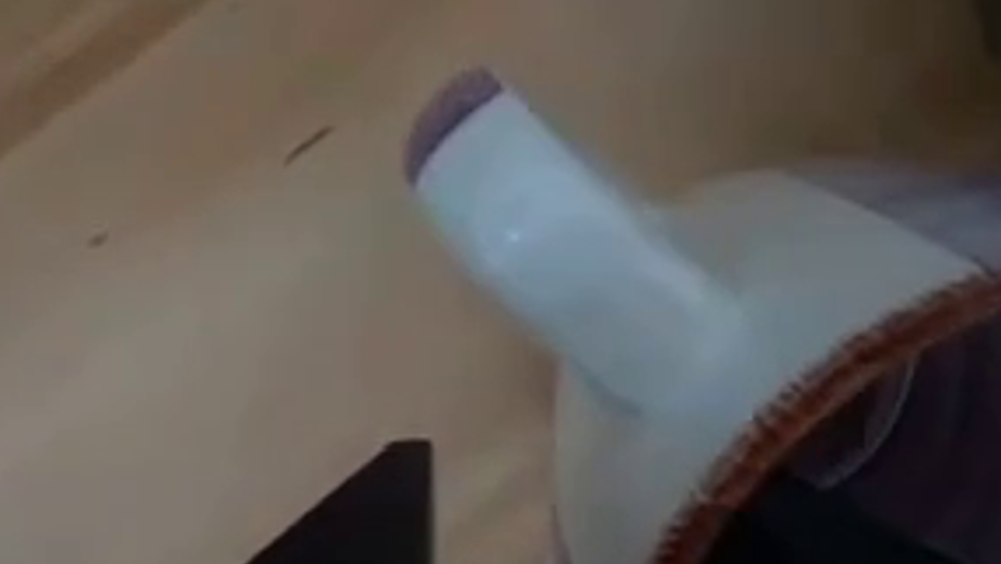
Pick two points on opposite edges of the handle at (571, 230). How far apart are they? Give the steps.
True size ≈ 1.4 cm
Edge pixels: (506, 305), (610, 187)
Apparent size = √((610 − 506)² + (305 − 187)²) = 157 px
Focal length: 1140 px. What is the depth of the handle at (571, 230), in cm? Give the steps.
Depth = focal length × true size ÷ apparent size = 1140 × 1.4 ÷ 157 = 10.2 cm
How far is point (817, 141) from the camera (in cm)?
18.4
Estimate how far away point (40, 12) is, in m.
0.165
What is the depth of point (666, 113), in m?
0.180
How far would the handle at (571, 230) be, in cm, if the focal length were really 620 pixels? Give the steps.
Depth = focal length × true size ÷ apparent size = 620 × 1.4 ÷ 157 = 5.5 cm
